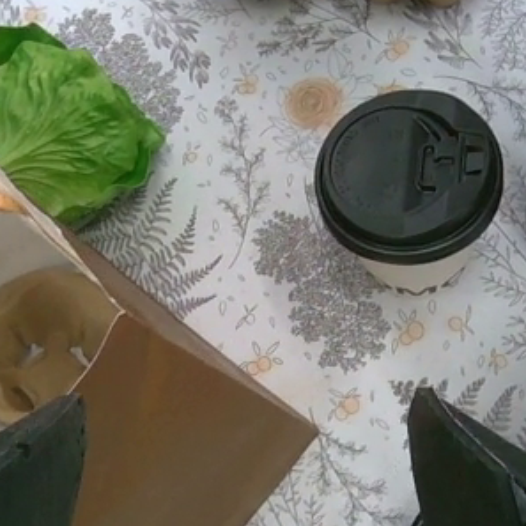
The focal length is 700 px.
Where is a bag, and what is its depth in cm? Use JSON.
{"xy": [192, 445], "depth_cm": 25.3}
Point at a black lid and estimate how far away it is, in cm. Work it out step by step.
Pixel: (408, 167)
Edges: (316, 177), (502, 177)
Size in the image = 502 - 316 = 186 px
Actual size ~ 8.6 cm
Distance = focal length * actual size / size in the image = 700 * 8.6 / 186 = 32.4 cm
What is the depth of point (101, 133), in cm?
43.7
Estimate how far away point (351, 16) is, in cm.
49.6
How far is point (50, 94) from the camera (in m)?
0.43
